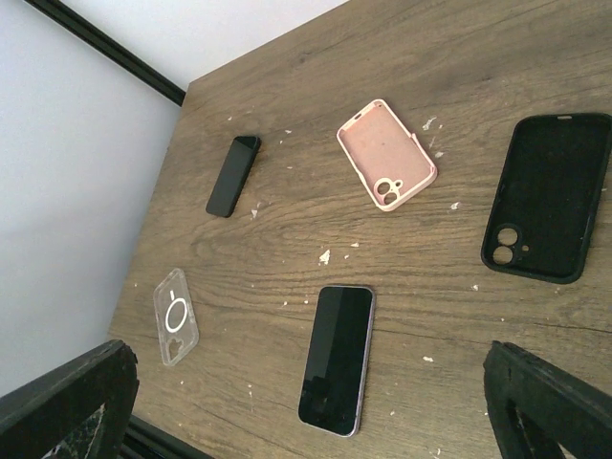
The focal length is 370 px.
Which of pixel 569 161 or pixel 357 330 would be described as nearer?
pixel 569 161

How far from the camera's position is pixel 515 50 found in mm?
394

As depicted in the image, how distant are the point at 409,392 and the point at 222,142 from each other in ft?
1.78

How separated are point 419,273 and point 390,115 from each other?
0.21m

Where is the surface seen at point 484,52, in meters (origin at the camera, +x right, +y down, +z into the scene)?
(0.204, -0.200, 0.417)

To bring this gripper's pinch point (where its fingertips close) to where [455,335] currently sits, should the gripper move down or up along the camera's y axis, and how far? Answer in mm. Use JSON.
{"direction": "down", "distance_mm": 60}

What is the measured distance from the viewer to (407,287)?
37.7cm

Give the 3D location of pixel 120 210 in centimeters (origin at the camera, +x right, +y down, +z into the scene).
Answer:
(-40.5, -4.1, 82.1)

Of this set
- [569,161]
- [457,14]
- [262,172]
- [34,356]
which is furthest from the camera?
[34,356]

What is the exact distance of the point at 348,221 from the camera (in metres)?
0.45

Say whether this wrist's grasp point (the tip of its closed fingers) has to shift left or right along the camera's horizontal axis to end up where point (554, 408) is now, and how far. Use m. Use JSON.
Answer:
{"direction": "right", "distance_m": 0.045}

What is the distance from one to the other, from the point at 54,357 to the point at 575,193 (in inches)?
33.61

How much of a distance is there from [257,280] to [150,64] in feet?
2.13

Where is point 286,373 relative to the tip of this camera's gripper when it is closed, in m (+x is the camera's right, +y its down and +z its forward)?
(-0.022, 0.133, 0.337)

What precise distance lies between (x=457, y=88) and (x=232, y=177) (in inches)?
14.39

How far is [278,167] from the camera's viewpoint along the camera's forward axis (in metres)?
0.57

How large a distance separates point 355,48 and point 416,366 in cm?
45.6

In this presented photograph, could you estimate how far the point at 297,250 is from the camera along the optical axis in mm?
488

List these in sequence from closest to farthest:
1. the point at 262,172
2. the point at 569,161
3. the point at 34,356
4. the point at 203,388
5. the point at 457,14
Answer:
1. the point at 569,161
2. the point at 457,14
3. the point at 203,388
4. the point at 262,172
5. the point at 34,356

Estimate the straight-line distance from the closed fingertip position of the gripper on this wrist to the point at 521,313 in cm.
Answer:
27.9

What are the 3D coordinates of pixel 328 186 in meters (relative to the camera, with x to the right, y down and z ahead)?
(0.032, -0.056, 0.494)

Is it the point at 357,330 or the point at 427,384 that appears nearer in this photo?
the point at 427,384

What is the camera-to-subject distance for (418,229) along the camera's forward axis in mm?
392

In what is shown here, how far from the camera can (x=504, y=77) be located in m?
0.39

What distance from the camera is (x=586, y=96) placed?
33.4 cm

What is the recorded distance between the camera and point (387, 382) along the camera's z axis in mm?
356
